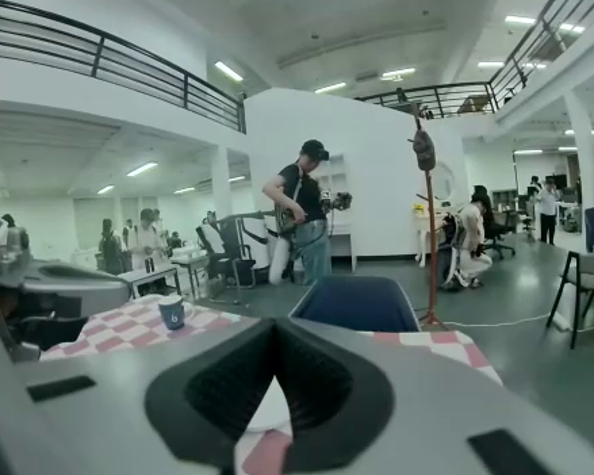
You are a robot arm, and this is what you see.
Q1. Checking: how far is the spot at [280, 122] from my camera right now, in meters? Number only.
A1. 3.554

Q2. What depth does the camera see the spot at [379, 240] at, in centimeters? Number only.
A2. 333.2

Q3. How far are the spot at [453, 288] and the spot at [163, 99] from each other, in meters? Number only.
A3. 4.504

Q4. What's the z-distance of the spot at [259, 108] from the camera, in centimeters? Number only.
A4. 366.5

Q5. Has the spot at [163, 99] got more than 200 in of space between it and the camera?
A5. no

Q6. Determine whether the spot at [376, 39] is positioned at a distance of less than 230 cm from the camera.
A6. no

